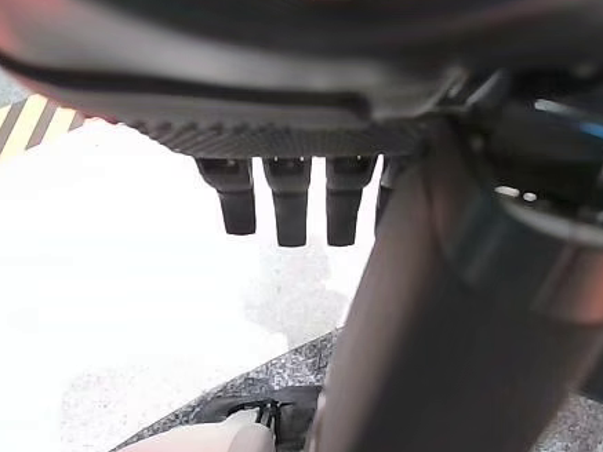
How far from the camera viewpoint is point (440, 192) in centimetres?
6.5

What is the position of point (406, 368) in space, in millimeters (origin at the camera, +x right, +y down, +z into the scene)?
(19, 26, 72)

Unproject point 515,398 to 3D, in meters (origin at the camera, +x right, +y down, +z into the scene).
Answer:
(0.036, 0.029, 0.067)

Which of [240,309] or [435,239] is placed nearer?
[435,239]

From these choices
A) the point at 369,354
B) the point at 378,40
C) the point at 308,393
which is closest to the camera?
the point at 378,40

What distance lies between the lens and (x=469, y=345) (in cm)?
6.5

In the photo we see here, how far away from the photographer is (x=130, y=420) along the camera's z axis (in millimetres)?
513

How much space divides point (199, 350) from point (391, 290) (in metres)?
0.515

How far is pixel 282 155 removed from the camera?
0.290 ft

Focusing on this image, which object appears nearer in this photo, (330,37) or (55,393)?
(330,37)

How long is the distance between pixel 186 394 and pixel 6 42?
537mm

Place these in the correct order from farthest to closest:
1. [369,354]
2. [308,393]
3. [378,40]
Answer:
[308,393]
[369,354]
[378,40]

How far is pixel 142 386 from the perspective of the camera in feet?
1.735

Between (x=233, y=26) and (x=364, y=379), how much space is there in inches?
2.58

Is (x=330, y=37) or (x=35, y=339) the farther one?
(x=35, y=339)

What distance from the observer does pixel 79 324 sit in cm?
55.8

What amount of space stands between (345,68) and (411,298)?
3.7cm

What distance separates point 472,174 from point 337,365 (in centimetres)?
5.9

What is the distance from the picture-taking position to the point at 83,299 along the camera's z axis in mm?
571

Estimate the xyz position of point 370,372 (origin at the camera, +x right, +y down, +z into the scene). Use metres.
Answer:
(0.014, 0.029, 0.080)

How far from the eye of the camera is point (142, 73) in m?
0.060

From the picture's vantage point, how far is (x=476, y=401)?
6.9 centimetres

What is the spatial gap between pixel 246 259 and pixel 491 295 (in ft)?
1.765
